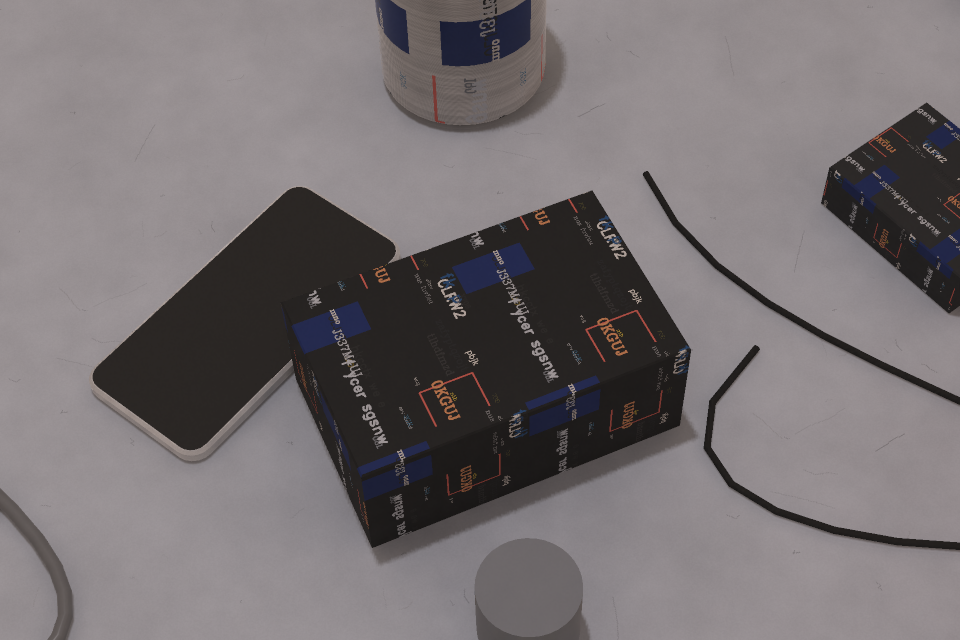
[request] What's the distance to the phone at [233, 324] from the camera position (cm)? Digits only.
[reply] 81.1
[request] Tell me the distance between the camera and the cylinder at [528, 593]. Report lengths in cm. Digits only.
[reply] 69.4
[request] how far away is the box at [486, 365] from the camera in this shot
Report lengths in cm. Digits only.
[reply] 72.7
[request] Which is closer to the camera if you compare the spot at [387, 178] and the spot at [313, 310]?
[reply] spot at [313, 310]
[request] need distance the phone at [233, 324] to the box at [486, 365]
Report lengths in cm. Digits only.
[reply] 14.9
